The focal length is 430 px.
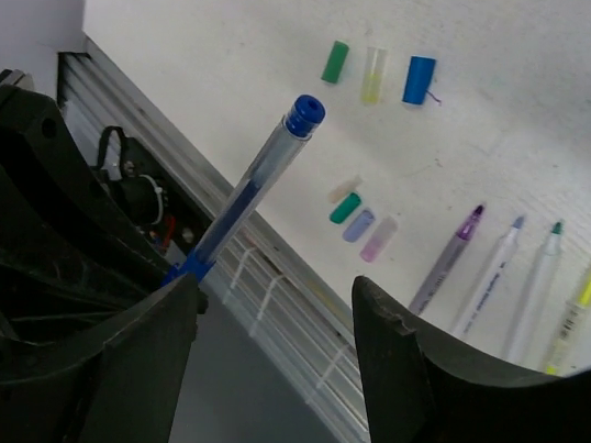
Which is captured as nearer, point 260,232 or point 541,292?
point 541,292

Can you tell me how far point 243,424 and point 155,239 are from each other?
0.27m

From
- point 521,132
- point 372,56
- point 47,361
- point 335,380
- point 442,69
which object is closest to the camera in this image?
point 47,361

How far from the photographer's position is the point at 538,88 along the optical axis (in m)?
0.26

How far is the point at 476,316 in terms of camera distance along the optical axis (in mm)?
310

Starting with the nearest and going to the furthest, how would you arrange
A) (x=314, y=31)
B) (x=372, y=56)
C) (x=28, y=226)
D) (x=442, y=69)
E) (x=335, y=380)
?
(x=28, y=226) < (x=442, y=69) < (x=372, y=56) < (x=314, y=31) < (x=335, y=380)

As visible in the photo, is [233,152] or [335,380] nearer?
[335,380]

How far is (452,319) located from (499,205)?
3.74 inches

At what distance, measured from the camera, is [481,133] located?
28.8 centimetres

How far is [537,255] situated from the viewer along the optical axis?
0.897 feet

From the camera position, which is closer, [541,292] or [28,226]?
[28,226]

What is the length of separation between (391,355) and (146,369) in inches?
2.14

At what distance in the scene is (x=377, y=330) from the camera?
105mm

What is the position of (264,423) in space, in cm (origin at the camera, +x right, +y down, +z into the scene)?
(-3.9, 25.1, 52.3)

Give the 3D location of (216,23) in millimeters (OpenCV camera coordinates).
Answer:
(-79, -199, 438)

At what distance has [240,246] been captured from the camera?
48.8 cm

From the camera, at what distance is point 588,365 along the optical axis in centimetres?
26.9

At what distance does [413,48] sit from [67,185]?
0.814ft

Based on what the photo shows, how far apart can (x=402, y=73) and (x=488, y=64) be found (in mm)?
60

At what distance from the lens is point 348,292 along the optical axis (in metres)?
0.39

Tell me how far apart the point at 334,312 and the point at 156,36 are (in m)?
0.38

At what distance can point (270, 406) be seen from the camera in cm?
50.7

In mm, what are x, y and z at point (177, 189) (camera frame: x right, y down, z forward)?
(-147, -39, 537)
